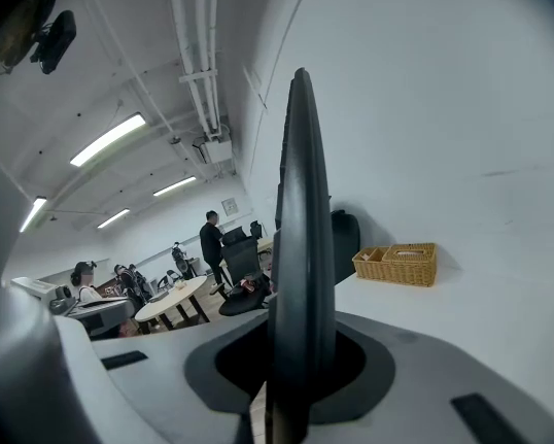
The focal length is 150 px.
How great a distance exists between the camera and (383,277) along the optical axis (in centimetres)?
49.3

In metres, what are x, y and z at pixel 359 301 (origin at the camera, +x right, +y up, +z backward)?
(0.296, -0.284, -0.470)

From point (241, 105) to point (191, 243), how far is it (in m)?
5.054

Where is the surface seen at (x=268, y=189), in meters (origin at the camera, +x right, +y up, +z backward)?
(-0.141, 0.522, -2.452)

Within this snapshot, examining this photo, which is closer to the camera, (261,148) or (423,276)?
(423,276)

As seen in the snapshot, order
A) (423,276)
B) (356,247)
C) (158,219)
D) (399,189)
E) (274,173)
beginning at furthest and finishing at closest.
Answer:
1. (158,219)
2. (274,173)
3. (356,247)
4. (399,189)
5. (423,276)

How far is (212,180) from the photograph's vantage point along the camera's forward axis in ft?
18.202

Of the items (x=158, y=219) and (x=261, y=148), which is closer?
(x=261, y=148)

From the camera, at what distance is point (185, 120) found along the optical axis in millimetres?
2660

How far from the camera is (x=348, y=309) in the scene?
458 millimetres

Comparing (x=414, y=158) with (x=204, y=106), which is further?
(x=204, y=106)

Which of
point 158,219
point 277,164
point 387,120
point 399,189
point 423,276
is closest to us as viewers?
point 423,276

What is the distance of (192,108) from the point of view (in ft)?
8.274

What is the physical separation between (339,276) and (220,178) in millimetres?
5689

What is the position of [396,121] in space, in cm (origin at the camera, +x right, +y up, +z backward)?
(40.3, 36.3, -40.2)

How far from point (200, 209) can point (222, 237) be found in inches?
161.58

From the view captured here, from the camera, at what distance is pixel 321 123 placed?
2.530ft

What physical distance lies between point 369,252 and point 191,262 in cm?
616.7

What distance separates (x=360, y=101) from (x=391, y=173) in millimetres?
321

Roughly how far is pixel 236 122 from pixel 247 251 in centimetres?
244.2

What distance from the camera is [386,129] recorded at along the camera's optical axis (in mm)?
454

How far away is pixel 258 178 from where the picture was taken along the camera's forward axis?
9.107 ft

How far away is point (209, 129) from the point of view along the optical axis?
243.3 centimetres
